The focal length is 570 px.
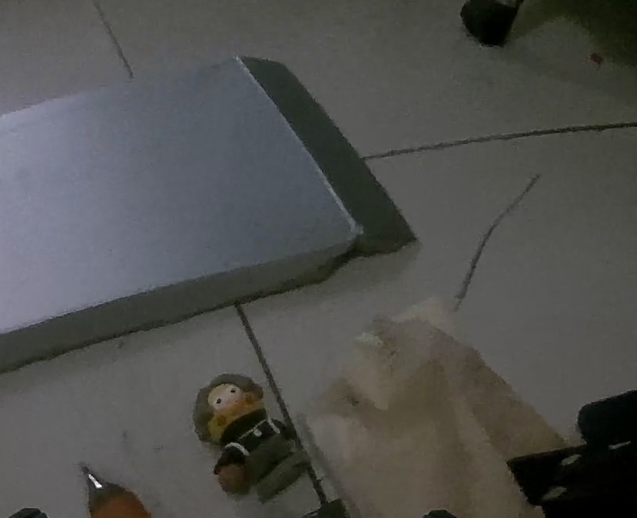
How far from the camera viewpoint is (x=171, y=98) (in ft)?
1.493

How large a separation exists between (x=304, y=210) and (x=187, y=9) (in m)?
0.398

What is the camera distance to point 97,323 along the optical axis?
0.311 meters

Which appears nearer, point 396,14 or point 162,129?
point 162,129

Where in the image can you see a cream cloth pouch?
[426, 423]

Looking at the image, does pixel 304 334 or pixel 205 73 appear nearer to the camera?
pixel 304 334

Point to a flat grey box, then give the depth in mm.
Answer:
(88, 224), 352 mm

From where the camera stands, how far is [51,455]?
10.39 inches

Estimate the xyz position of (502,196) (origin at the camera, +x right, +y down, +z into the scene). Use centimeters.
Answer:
(14.7, -5.4, 44.4)

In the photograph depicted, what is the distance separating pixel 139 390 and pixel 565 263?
31.1 centimetres

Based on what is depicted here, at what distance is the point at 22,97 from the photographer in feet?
1.617

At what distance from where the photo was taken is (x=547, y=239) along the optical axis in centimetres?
42.0

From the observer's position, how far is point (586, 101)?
23.12 inches

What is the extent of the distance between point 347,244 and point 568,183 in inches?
9.34

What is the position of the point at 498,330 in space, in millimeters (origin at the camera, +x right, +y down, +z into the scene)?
(115, 42, 353)

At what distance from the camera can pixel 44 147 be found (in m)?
0.403

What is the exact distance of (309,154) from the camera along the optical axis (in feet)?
1.396

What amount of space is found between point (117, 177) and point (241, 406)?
204mm

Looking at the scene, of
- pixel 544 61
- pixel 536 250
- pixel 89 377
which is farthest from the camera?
pixel 544 61
